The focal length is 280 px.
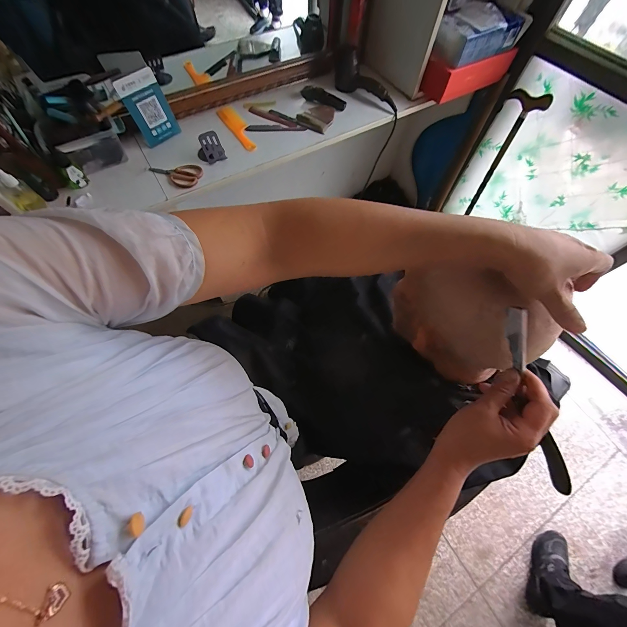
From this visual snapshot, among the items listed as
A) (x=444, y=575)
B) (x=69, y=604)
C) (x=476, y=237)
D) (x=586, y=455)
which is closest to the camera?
(x=69, y=604)

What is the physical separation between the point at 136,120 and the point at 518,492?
76.77 inches

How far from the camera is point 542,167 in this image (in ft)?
3.829

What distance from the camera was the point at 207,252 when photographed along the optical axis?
21.8cm

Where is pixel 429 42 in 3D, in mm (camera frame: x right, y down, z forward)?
(364, -849, 882)

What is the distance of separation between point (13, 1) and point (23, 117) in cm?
81.5

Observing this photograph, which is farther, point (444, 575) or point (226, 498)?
point (444, 575)

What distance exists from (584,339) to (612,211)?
75.5 cm

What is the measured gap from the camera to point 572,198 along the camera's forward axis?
3.783 feet

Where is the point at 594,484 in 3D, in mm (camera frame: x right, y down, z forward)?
(1193, 724, 1192)

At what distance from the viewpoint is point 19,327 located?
0.138 meters

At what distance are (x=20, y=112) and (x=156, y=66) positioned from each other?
0.466 meters

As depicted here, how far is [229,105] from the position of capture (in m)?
1.041

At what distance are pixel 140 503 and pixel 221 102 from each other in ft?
4.128

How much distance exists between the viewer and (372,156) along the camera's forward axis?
3.661ft

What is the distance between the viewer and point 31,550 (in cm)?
12.3

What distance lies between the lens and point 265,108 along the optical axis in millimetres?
1063

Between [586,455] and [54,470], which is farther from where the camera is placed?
[586,455]

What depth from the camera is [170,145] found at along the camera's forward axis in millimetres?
904

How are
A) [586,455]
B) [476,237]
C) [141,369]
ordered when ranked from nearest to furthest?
[141,369] → [476,237] → [586,455]

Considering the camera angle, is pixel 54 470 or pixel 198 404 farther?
pixel 198 404

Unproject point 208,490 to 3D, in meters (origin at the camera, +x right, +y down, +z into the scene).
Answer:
(-0.070, 0.118, 0.187)

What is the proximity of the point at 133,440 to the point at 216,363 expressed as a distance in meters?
0.097
